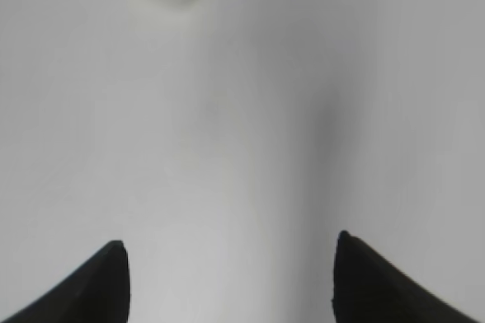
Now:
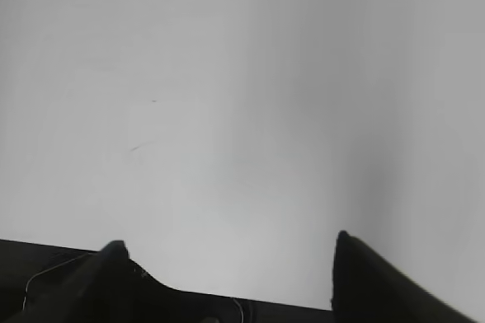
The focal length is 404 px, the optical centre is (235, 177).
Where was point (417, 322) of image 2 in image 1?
on the gripper
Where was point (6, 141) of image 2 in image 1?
out of view
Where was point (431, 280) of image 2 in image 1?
out of view
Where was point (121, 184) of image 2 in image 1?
hidden
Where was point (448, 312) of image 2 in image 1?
on the gripper
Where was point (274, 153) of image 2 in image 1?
[245, 282]
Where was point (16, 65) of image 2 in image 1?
out of view
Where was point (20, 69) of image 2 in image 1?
out of view
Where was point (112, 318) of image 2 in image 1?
on the gripper
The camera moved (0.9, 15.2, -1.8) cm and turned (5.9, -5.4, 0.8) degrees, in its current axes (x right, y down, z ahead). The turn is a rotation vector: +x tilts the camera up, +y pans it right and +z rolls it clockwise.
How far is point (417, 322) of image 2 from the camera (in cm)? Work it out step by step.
In image 1: it moves with the camera, so can't triangulate
Estimated depth ≈ 7.6 cm
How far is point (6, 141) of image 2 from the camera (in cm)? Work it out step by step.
In image 1: out of view, so can't triangulate
Estimated depth ≈ 38.0 cm
